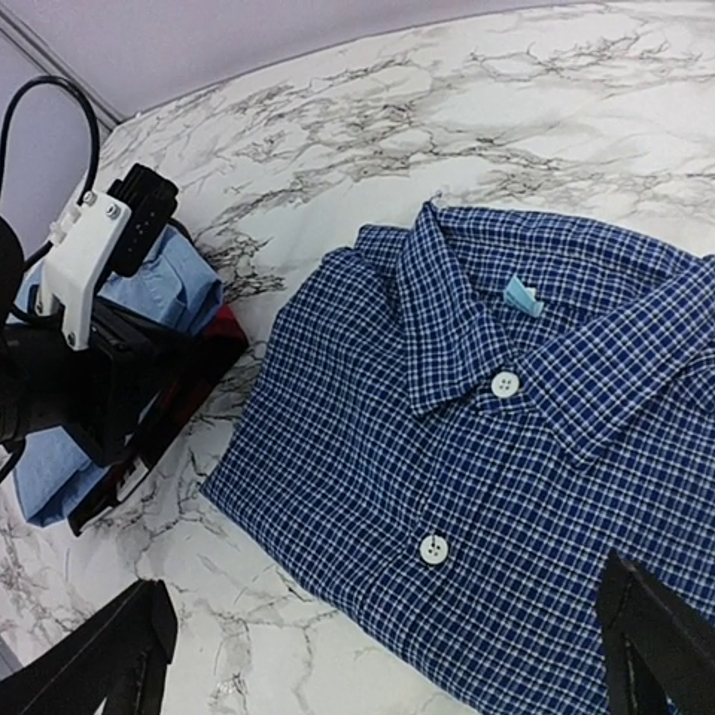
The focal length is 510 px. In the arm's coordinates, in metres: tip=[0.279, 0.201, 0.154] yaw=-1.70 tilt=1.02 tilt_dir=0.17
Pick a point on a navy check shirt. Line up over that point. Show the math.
Navy check shirt: at (669, 431)
Going straight down, the gripper lands at: (494, 607)
Gap right in the picture ≈ 0.080 m
Gap up in the picture ≈ 0.061 m
Picture right, in the arm's axes = (cos(yaw), sin(yaw)) = (cos(-1.70), sin(-1.70)) = (-0.129, -0.992)
Picture up, in the arm's axes = (-sin(yaw), cos(yaw)) = (0.992, -0.129)
Move = gap right × picture right + gap up × picture up = 0.080 × (-0.129, -0.992) + 0.061 × (0.992, -0.129) = (0.050, -0.087) m
Target = tip + move = (0.279, 0.201) + (0.050, -0.087) = (0.329, 0.114) m
Length of the move = √(0.050² + (-0.087)²) = 0.100 m
Lined up before moving (within 0.02 m)? 0.100 ≥ 0.02, so no
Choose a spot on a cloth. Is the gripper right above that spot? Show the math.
Cloth: at (176, 289)
Going straight down, the gripper lands at: (494, 607)
Gap right in the picture ≈ -0.181 m
Gap up in the picture ≈ 0.193 m
Picture right, in the arm's axes = (cos(yaw), sin(yaw)) = (cos(-1.70), sin(-1.70)) = (-0.129, -0.992)
Picture up, in the arm's axes = (-sin(yaw), cos(yaw)) = (0.992, -0.129)
Move = gap right × picture right + gap up × picture up = -0.181 × (-0.129, -0.992) + 0.193 × (0.992, -0.129) = (0.215, 0.155) m
Target = tip + move = (0.279, 0.201) + (0.215, 0.155) = (0.494, 0.356) m
Length of the move = √(0.215² + 0.155²) = 0.265 m
Lined up (within 0.02 m)? 0.265 ≥ 0.02, so no
